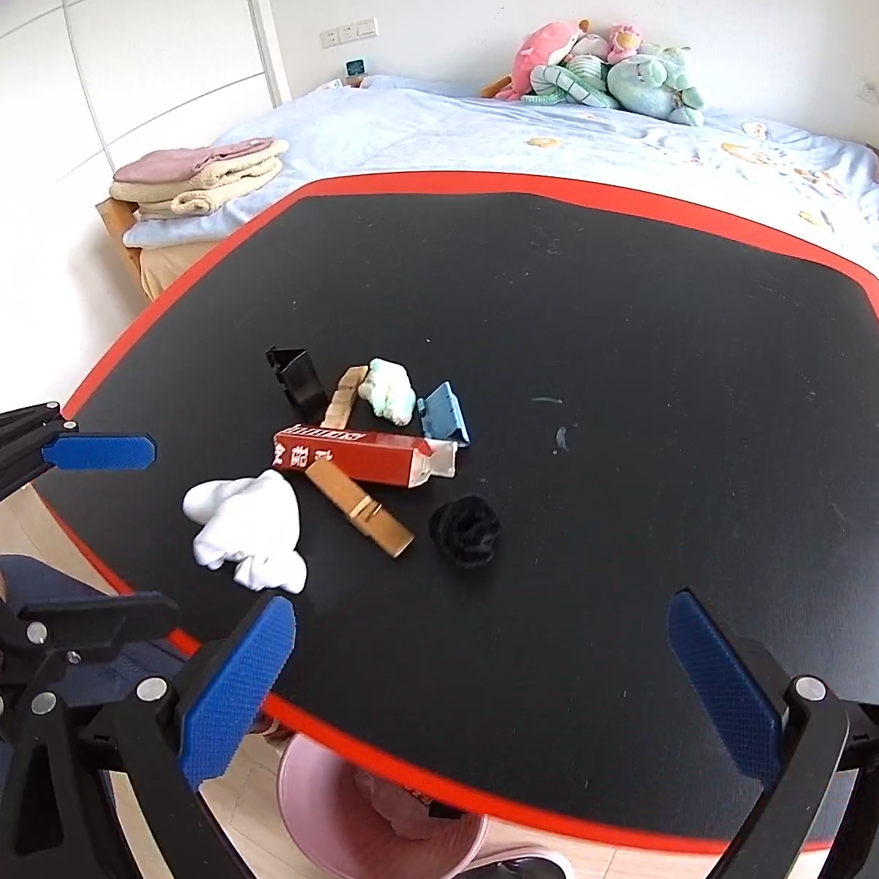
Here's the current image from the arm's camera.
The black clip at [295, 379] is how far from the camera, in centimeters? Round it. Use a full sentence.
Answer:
The z-distance from the camera to the black clip at [295, 379] is 21 centimeters.
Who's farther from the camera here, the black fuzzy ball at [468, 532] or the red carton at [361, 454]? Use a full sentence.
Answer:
Looking at the black fuzzy ball at [468, 532] and the red carton at [361, 454], the one further back is the red carton.
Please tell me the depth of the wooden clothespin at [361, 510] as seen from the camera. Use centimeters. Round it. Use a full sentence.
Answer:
The wooden clothespin at [361, 510] has a depth from the camera of 19 centimeters.
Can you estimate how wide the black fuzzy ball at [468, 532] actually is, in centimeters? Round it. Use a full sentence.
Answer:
In reality, the black fuzzy ball at [468, 532] is 3 centimeters wide.
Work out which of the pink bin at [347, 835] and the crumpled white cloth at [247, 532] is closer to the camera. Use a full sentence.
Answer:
For the pink bin at [347, 835] versus the crumpled white cloth at [247, 532], closer to the camera is the crumpled white cloth.
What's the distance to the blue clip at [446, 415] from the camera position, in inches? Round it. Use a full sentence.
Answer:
The camera sees the blue clip at [446, 415] at a depth of 8 inches.
